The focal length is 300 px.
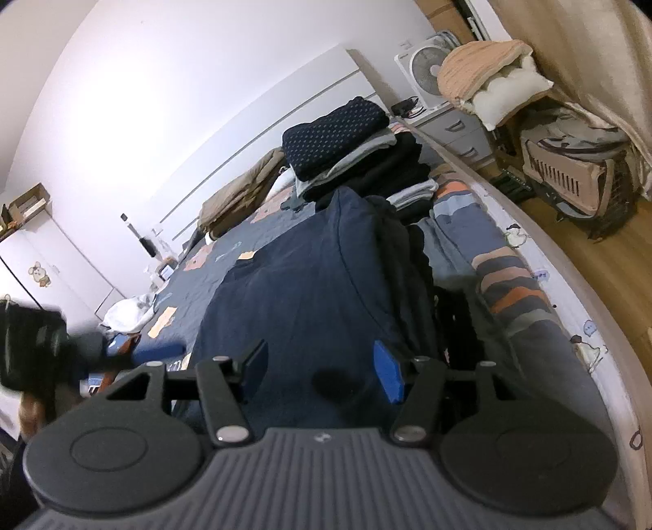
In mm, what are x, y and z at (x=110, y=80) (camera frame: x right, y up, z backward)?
(-1474, 1340, -1390)

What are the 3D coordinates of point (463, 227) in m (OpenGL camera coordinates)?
(0.243, 0.078, -0.477)

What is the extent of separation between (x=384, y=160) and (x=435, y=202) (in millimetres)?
137

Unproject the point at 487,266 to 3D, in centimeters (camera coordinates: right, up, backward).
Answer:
(23.1, 1.0, -37.8)

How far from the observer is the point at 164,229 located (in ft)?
6.688

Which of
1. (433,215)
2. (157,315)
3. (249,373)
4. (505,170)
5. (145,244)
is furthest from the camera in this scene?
(145,244)

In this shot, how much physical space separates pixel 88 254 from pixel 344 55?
2.732 metres

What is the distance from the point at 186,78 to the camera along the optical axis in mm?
1456

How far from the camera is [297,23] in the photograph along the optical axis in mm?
1272

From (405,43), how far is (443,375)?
1.860m

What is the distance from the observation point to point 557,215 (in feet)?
2.756

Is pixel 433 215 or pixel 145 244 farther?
pixel 145 244

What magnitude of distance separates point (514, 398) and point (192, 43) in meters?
2.079

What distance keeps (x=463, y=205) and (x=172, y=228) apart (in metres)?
2.032

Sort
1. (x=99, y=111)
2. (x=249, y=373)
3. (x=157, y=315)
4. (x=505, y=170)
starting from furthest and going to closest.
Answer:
(x=99, y=111) → (x=157, y=315) → (x=505, y=170) → (x=249, y=373)

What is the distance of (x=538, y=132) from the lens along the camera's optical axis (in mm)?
766

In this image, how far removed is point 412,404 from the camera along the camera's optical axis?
6.7 centimetres

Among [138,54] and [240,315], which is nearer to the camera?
[240,315]

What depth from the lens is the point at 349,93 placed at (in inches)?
57.33

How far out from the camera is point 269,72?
1.451 meters

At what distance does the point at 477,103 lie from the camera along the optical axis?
2.800ft

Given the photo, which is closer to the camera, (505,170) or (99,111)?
(505,170)

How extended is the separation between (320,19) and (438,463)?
1888 mm
